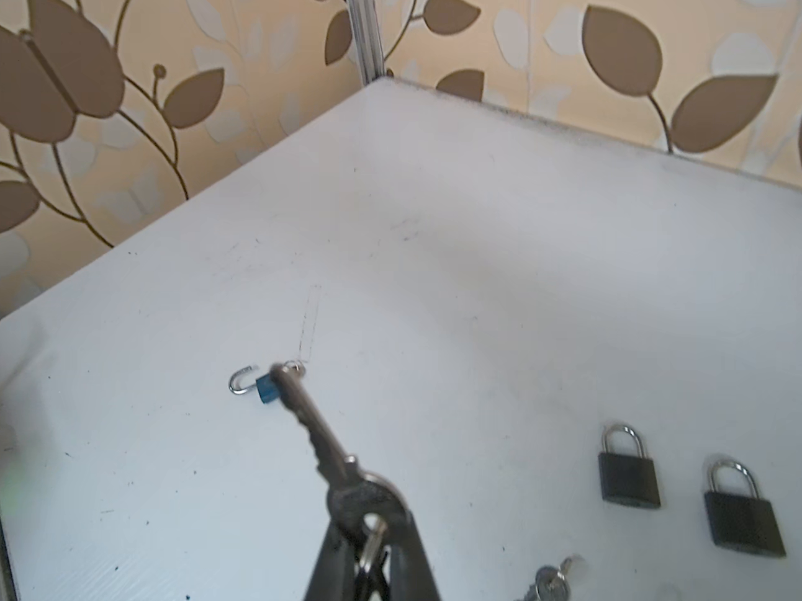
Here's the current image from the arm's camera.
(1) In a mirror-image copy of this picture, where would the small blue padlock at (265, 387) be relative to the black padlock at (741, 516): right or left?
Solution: right
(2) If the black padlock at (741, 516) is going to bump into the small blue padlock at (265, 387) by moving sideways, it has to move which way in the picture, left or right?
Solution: left
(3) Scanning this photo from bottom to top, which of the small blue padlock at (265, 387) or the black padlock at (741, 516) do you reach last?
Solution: the small blue padlock
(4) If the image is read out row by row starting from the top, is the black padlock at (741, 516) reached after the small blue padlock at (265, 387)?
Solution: yes
